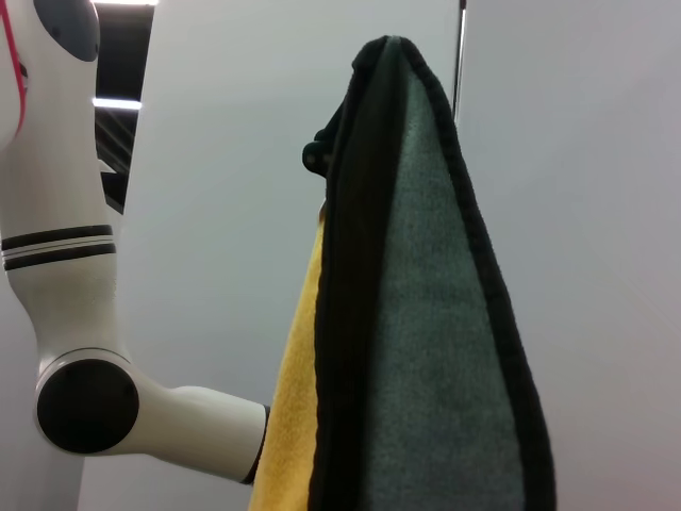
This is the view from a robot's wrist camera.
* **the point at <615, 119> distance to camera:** 74 cm.
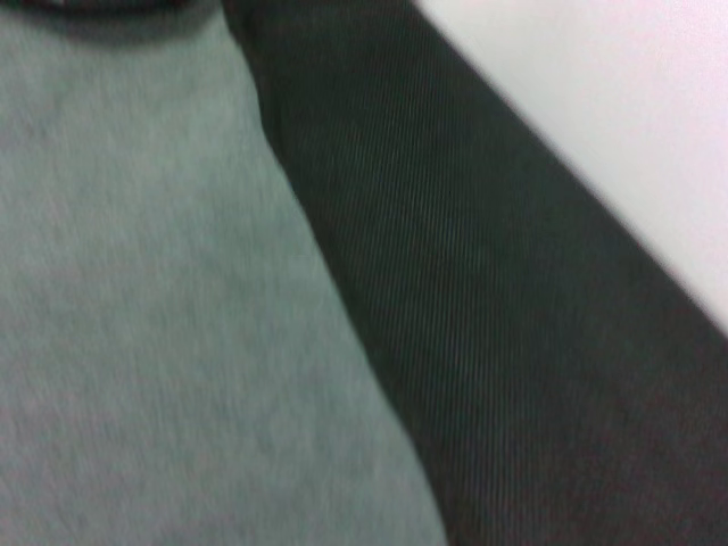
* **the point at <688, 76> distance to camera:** 28 cm.
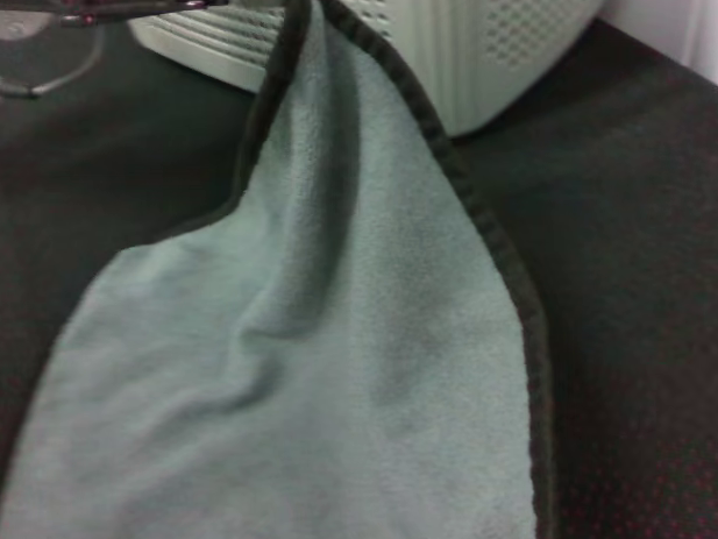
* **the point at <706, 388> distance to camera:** 29 cm.
